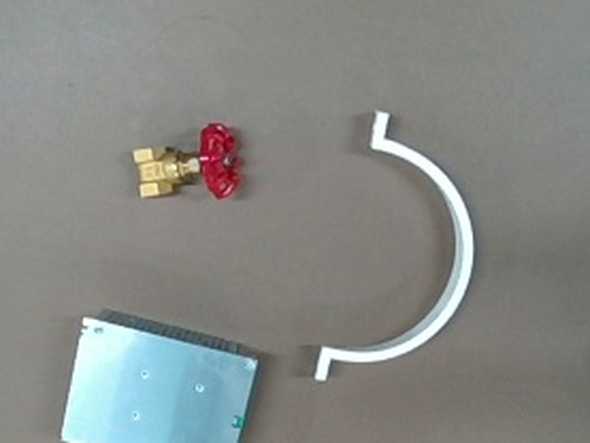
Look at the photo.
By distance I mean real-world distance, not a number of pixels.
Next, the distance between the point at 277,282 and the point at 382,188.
4.0 inches.
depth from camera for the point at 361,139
24.0 inches.
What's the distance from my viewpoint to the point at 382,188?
24.2 inches.
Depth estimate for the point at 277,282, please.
24.4 inches.
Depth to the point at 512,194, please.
24.3 inches.
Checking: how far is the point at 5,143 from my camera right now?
23.9 inches.
